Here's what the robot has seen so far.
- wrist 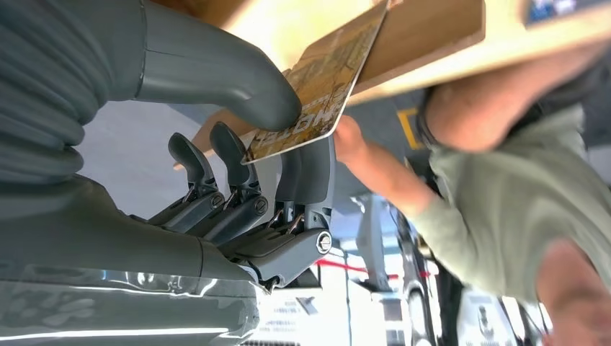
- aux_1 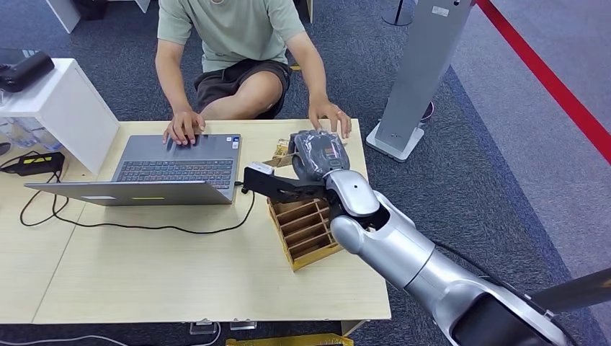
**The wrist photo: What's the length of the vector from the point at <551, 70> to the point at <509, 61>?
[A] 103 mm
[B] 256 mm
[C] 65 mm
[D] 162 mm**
[C]

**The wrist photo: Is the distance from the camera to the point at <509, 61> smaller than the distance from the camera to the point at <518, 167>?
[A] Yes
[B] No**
[A]

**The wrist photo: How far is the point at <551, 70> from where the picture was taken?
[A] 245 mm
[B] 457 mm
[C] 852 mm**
[B]

